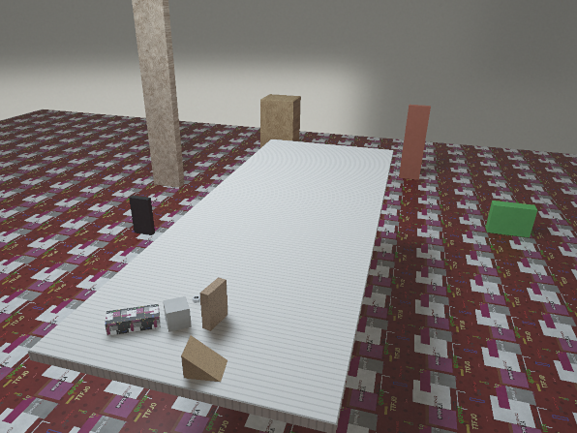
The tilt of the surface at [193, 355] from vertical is 53°.
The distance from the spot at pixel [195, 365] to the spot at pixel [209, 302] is 0.16m.
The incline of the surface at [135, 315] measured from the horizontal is 2°.
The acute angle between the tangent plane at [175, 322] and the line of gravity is 0°.
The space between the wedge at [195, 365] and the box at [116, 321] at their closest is 0.13m.
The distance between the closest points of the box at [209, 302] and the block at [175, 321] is 0.03m.
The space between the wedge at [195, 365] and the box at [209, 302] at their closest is 0.09m.
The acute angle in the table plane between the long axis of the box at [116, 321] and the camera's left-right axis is 16°.
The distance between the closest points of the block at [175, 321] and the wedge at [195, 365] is 0.10m.
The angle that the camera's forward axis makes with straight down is 65°.
